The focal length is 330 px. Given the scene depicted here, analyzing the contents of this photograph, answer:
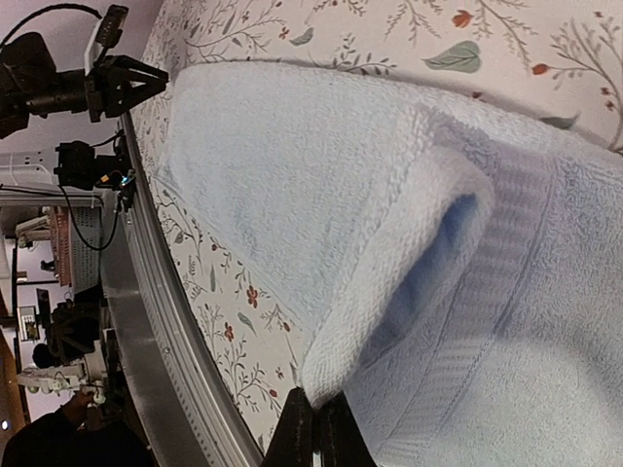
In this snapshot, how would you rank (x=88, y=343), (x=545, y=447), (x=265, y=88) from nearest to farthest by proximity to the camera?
(x=545, y=447)
(x=265, y=88)
(x=88, y=343)

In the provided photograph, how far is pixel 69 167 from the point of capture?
0.502m

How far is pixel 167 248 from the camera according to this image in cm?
42.6

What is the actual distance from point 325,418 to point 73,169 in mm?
647

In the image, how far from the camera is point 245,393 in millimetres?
296

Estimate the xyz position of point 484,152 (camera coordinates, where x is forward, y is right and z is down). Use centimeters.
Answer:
(13.3, 7.7, -3.5)

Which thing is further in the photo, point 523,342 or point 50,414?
point 50,414

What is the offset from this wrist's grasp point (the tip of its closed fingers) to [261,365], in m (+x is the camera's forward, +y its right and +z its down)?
(0.181, -0.047, 0.066)

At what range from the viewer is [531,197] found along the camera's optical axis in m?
0.124

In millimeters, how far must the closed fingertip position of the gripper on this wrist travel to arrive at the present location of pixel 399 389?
77

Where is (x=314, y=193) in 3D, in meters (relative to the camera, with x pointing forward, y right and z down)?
(0.214, 0.001, -0.025)

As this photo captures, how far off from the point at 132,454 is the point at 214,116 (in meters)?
1.008

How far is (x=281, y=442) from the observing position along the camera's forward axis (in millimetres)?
64

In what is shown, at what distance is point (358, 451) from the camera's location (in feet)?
0.196

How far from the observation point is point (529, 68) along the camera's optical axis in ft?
0.394

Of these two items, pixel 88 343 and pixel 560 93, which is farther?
pixel 88 343

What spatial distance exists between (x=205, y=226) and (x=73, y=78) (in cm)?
28.0

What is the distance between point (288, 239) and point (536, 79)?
18.4cm

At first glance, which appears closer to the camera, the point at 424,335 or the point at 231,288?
the point at 424,335

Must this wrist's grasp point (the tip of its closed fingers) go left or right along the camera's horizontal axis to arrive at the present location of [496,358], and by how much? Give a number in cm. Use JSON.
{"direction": "right", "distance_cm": 8.5}

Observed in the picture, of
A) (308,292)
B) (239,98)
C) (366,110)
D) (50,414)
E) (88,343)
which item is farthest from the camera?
(88,343)

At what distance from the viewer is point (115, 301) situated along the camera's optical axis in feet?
2.461

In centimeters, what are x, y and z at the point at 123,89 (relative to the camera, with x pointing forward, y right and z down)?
(35.1, -24.4, -18.3)

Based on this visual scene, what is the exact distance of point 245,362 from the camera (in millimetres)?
291

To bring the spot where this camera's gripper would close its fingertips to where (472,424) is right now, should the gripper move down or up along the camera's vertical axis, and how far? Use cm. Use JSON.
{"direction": "down", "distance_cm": 4.6}

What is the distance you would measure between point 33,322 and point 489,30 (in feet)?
13.082

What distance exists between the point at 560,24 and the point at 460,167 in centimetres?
9.2
